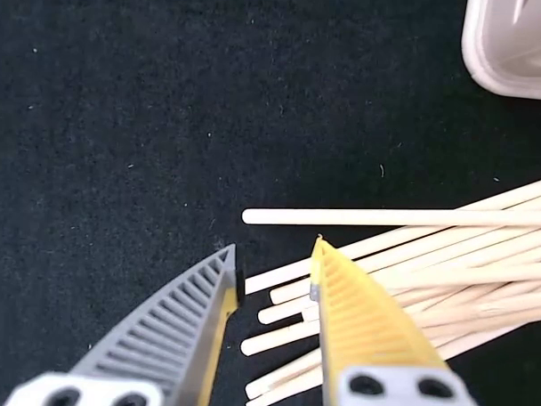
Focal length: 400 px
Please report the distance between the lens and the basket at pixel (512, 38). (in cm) 12.4 cm
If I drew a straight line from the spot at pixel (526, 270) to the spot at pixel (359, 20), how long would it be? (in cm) 10.7 cm
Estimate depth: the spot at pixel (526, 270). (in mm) 148 mm
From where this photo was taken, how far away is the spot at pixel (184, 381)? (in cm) 8.0 cm
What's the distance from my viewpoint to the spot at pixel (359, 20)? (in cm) 14.4 cm
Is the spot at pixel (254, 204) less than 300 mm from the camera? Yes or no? Yes
